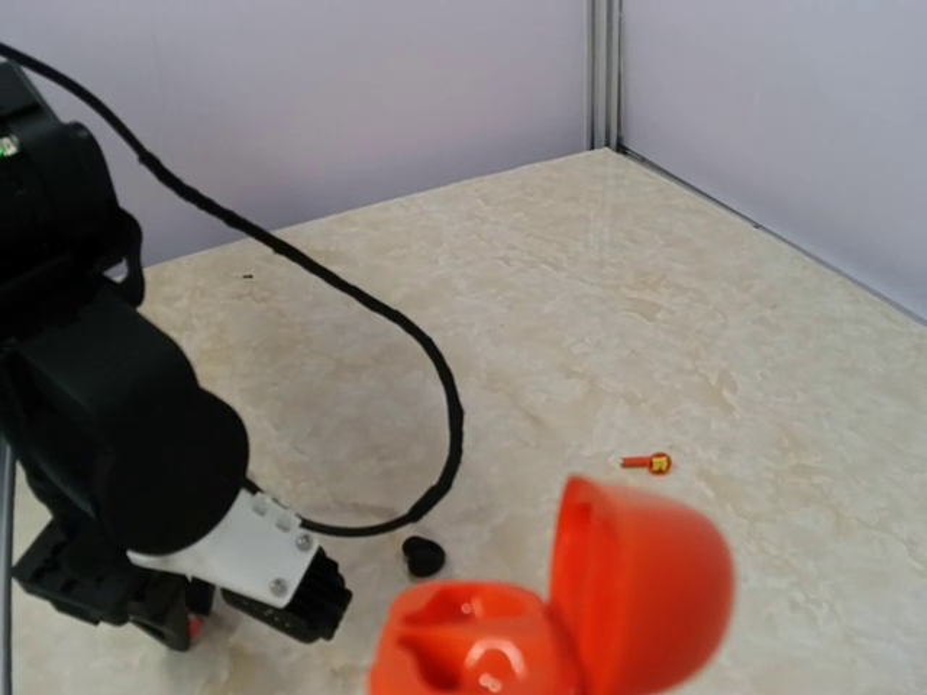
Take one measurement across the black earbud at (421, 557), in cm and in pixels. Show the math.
Actual size ≈ 2.3 cm
Endpoints: (403, 557), (445, 557)
Apparent size = 445 - 403 = 42 px
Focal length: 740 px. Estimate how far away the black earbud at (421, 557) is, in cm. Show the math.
Distance = focal length * actual size / apparent size = 740 * 2.3 / 42 = 40.5 cm
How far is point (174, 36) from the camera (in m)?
0.69
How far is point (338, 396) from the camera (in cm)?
54.5
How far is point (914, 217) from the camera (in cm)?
58.4
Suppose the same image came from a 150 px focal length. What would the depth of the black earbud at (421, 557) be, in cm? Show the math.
Distance = focal length * actual size / apparent size = 150 * 2.3 / 42 = 8.2 cm
